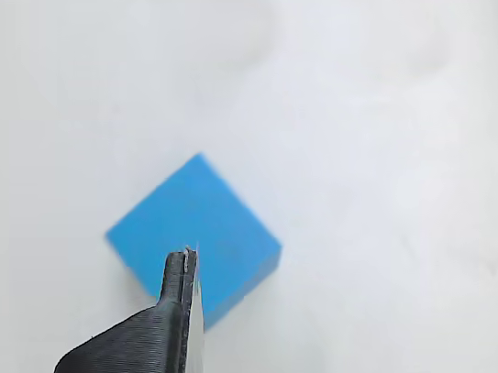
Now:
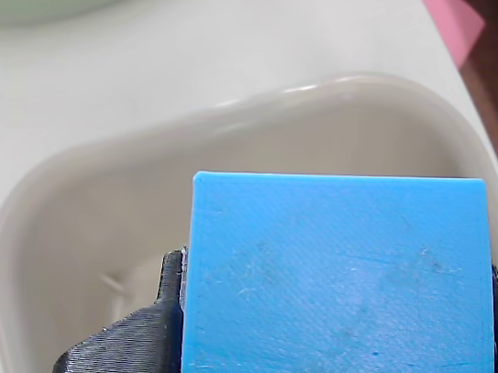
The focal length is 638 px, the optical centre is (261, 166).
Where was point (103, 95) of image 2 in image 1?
out of view
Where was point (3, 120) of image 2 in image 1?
out of view
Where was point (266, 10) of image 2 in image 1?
out of view
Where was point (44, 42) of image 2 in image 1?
out of view
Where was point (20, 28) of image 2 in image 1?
out of view
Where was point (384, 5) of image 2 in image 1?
out of view
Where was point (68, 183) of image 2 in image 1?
out of view
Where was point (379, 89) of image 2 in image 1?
out of view
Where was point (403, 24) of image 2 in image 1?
out of view
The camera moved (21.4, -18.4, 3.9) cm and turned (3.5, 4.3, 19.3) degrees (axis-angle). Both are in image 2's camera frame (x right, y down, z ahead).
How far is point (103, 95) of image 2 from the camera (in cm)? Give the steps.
In image 1: out of view, so can't triangulate
Estimated depth ≈ 34.1 cm
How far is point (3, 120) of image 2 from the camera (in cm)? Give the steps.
In image 1: out of view, so can't triangulate
Estimated depth ≈ 33.6 cm
